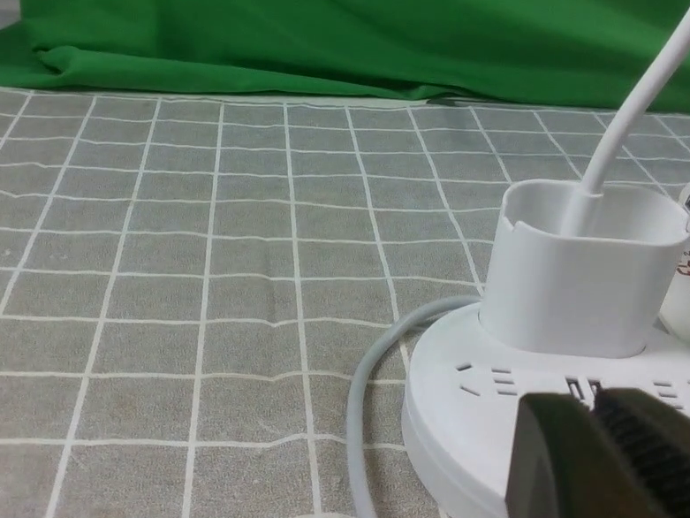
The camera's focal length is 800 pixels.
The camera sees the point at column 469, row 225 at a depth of 469 millimeters.
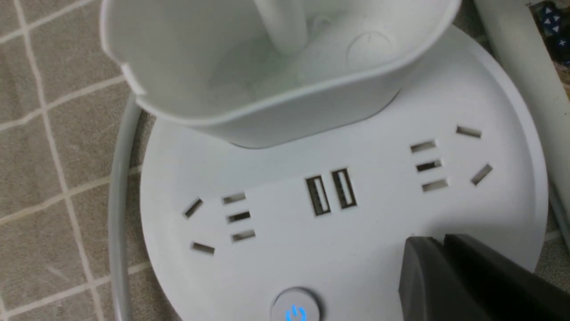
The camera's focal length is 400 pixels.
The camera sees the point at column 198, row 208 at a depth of 133 millimeters.
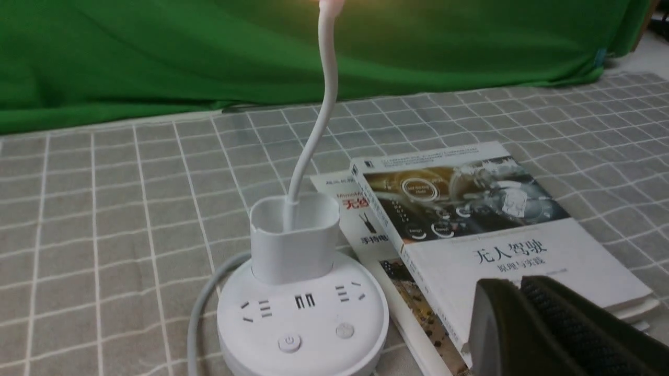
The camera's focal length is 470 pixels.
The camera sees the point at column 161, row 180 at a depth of 514 millimeters.
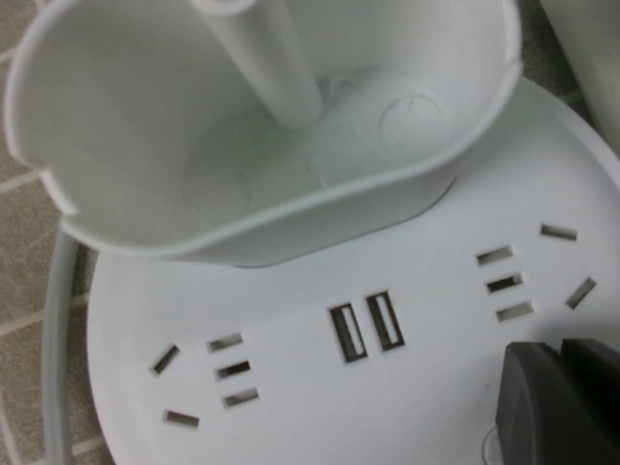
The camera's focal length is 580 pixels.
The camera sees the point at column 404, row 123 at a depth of 130 millimeters.
